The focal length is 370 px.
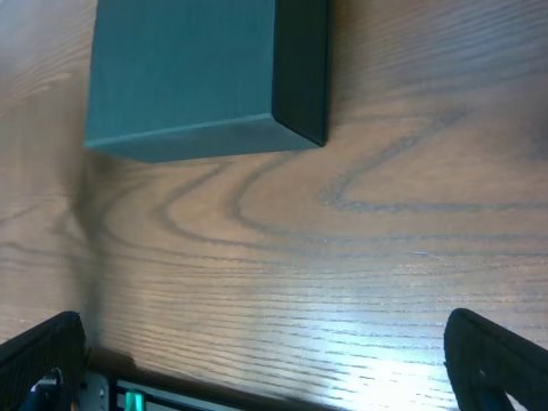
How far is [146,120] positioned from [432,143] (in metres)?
0.208

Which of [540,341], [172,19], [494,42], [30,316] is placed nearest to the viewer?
[540,341]

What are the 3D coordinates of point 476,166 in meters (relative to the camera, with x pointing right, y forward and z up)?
(0.127, 0.237, 0.025)

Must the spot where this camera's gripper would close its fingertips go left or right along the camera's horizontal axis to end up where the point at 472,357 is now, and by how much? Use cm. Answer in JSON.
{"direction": "right", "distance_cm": 4.7}

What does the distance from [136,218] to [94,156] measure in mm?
122

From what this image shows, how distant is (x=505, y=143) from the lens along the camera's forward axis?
230 mm

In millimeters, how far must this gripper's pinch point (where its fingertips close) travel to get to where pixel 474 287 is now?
188

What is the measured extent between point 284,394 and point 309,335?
0.177 feet

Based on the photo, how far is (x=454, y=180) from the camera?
24.3 centimetres

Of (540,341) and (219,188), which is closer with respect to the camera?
(540,341)

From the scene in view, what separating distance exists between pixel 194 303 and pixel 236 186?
0.392ft

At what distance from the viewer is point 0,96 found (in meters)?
0.643

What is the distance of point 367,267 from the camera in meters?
0.268

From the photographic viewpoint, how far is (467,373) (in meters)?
0.084

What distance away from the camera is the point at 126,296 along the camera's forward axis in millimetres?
407

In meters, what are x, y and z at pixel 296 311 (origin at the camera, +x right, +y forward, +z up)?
(0.017, 0.295, -0.084)

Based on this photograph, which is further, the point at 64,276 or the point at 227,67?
the point at 64,276

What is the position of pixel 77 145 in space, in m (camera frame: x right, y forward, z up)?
(-0.268, 0.490, 0.082)

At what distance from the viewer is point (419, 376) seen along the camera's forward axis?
0.800 feet

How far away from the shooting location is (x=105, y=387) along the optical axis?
0.370 meters

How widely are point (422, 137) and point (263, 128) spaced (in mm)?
109

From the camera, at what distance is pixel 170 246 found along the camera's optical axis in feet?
1.235

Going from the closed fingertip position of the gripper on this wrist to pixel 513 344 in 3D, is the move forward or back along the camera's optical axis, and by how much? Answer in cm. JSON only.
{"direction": "back", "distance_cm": 2.0}

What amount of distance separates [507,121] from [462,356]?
196 millimetres

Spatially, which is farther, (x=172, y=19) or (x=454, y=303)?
(x=172, y=19)

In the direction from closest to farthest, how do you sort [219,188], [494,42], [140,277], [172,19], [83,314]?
[494,42], [172,19], [219,188], [140,277], [83,314]

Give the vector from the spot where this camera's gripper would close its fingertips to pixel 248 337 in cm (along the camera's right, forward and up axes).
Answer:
(-1.8, 22.2, -7.8)
